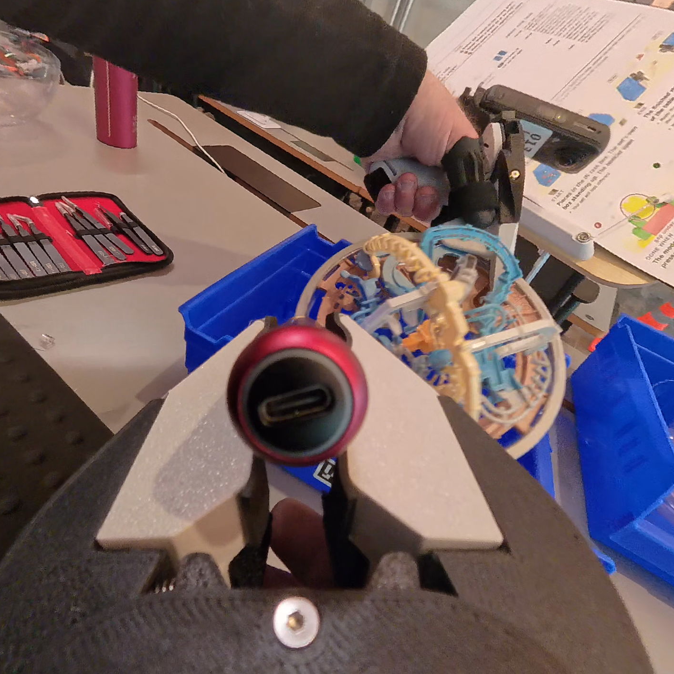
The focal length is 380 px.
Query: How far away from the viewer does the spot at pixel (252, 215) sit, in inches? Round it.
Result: The depth is 23 in.
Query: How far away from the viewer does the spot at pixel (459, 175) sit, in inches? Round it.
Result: The depth is 13 in.
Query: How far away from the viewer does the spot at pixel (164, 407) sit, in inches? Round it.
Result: The depth is 3 in.
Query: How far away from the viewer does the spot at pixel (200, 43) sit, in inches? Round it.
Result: The depth is 10 in.
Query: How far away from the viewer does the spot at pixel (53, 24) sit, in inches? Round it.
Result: The depth is 9 in.
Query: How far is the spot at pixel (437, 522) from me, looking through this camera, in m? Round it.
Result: About 0.07 m.
